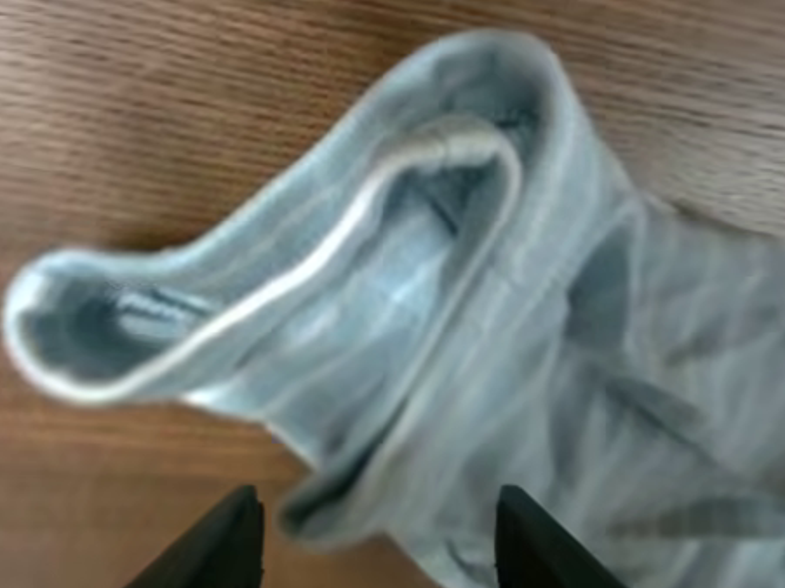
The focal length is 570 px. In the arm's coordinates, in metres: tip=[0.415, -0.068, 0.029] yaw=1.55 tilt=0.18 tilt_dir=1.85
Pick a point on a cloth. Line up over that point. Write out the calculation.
Cloth: at (395, 340)
Going straight down, the gripper lands at: (353, 403)
Offset right in the picture ≈ 0.010 m
Offset up in the picture ≈ 0.015 m
Picture right, in the arm's axes = (cos(yaw), sin(yaw)) = (cos(1.55), sin(1.55)) = (0.021, 1.000)
Picture up, in the arm's axes = (-sin(yaw), cos(yaw)) = (-1.000, 0.021)
Move = offset right * picture right + offset up * picture up = 0.010 * (0.021, 1.000) + 0.015 * (-1.000, 0.021) = (-0.015, 0.010) m
New position = tip + move = (0.415, -0.068) + (-0.015, 0.010) = (0.400, -0.058) m
Length of the move = sqrt((-0.015)^2 + 0.010^2) = 0.018 m
Lined up already (within 0.02 m)? 0.018 < 0.02, so yes
